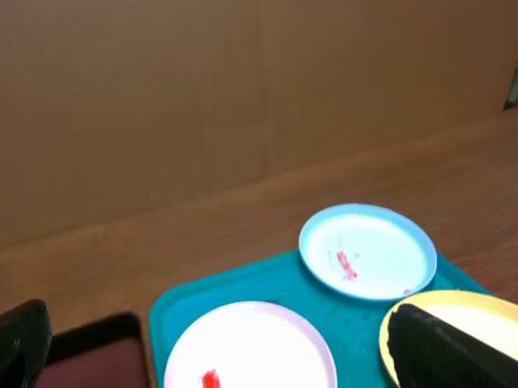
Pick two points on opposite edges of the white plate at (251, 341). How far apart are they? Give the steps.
Real size: about 17.7 cm
Opposite edges: (175, 344), (326, 344)
Size in pixels = 326 - 175 = 151 px
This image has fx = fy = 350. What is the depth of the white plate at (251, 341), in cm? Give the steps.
Depth = focal length * real size / size in pixels = 350 * 17.7 / 151 = 41.0 cm
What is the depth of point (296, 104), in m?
0.747
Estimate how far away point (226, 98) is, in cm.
69.9
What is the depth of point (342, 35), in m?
0.708
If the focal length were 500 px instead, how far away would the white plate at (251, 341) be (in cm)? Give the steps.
Depth = focal length * real size / size in pixels = 500 * 17.7 / 151 = 58.6 cm
